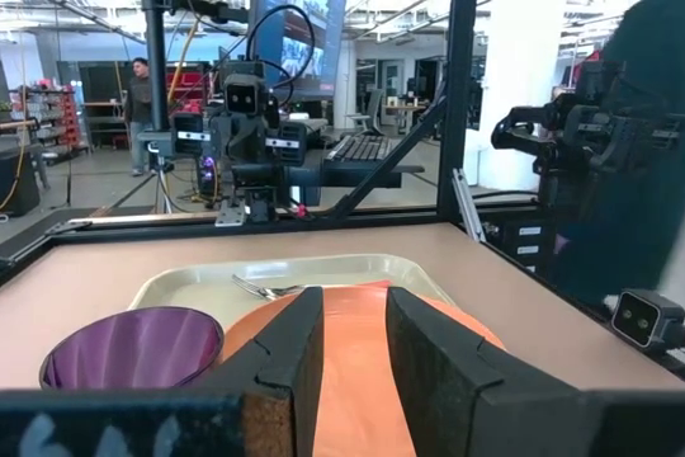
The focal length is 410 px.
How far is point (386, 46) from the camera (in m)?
4.193
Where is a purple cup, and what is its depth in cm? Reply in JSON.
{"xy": [146, 348], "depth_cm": 24.4}
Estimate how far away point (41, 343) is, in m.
0.426
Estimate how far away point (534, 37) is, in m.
3.515
